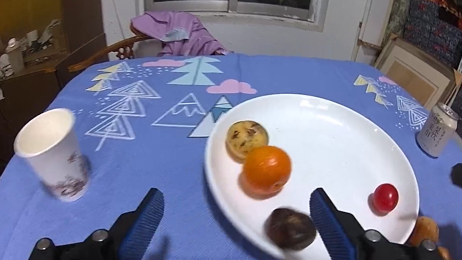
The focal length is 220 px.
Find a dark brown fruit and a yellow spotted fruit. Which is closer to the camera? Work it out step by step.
Dark brown fruit: pixel (291, 227), depth ≈ 15.5 cm
Yellow spotted fruit: pixel (247, 136), depth ≈ 22.3 cm
Depths: 15.5 < 22.3
Closer: dark brown fruit
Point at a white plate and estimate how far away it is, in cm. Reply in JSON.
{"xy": [339, 128], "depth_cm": 29.7}
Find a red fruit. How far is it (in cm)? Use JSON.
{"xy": [385, 197], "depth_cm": 18.2}
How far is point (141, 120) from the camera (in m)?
0.30
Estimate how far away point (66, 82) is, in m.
0.72
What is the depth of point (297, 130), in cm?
29.6
